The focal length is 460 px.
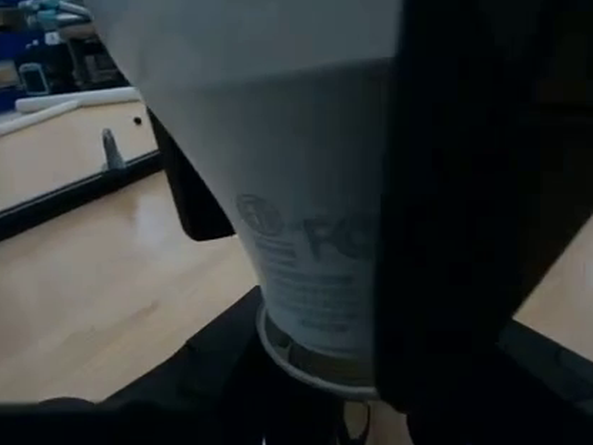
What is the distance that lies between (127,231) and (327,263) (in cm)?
37.1

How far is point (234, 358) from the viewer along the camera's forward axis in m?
0.07

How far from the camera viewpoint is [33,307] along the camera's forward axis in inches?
11.91

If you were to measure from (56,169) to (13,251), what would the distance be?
268 mm

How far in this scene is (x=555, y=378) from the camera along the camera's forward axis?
0.203 ft

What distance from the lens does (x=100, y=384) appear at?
0.731 ft

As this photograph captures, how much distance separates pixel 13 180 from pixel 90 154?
0.11 m

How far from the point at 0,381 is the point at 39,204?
0.26 meters

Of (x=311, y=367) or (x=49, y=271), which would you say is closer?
(x=311, y=367)

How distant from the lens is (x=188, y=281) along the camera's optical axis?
30.4cm

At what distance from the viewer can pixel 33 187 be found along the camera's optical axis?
552 millimetres

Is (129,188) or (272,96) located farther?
(129,188)

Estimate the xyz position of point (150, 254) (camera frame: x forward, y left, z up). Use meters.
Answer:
(0.352, 0.110, -0.024)

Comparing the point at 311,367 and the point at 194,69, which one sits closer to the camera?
the point at 194,69

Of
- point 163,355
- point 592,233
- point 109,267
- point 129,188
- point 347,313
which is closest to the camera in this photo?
point 347,313

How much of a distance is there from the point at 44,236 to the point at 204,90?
425mm

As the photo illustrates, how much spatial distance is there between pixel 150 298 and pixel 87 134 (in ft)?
2.06

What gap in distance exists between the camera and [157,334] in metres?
0.26

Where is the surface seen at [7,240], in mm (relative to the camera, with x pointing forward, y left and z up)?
(418, 256, -16)

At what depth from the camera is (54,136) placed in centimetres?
86.5

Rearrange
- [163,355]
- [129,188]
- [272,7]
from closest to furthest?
[272,7] < [163,355] < [129,188]

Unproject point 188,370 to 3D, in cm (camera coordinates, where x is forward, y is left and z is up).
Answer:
(6.7, 1.6, -2.1)

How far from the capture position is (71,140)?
797 mm
